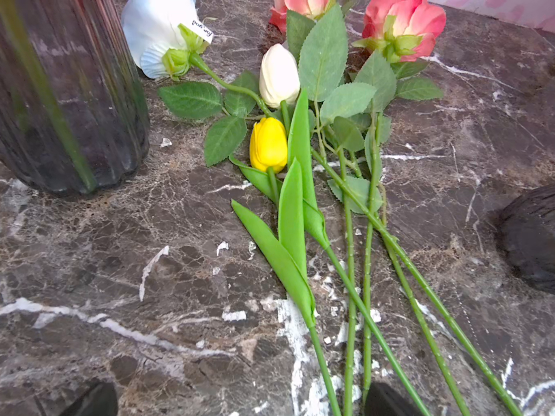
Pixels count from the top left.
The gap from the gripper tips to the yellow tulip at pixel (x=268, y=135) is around 7.6 inches.
